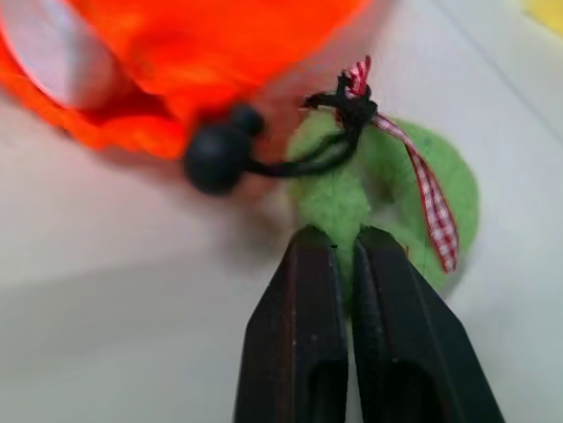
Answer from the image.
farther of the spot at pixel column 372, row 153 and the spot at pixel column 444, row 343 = The spot at pixel column 372, row 153
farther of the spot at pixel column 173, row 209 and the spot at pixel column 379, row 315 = The spot at pixel column 173, row 209
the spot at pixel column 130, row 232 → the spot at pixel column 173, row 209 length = 1 cm
